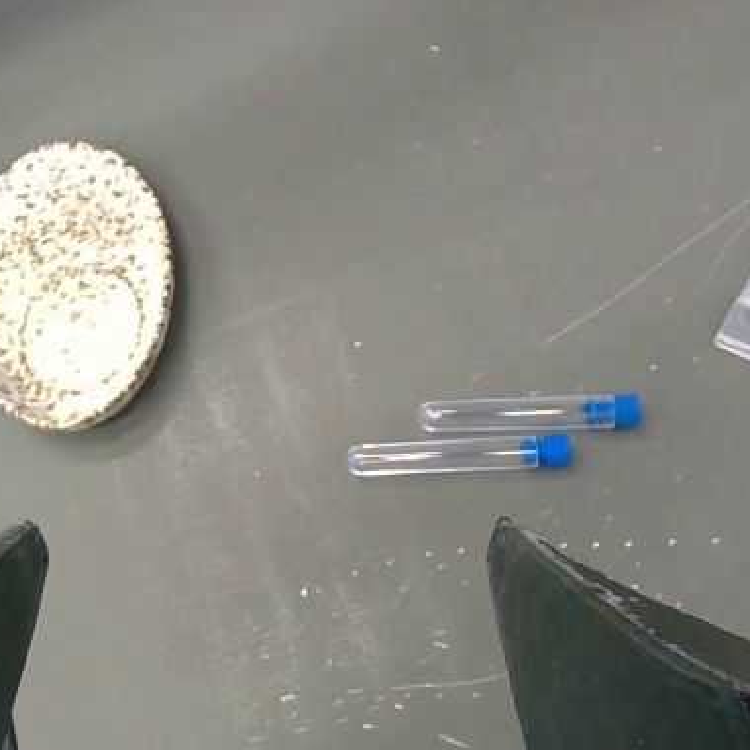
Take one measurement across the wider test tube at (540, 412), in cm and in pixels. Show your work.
Actual size ≈ 8.6 cm
Endpoints: (419, 416), (639, 410)
Size in pixels = √((639 − 419)² + (416 − 410)²) = 220 px
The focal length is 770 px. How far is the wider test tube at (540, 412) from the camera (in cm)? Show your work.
Distance = focal length × actual size ÷ size in pixels = 770 × 8.6 ÷ 220 = 30.1 cm
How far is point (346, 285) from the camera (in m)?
0.35
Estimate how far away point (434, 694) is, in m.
0.29
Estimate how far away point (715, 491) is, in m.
0.29
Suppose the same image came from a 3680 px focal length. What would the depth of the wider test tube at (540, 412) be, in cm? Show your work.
Distance = focal length × actual size ÷ size in pixels = 3680 × 8.6 ÷ 220 = 143.9 cm
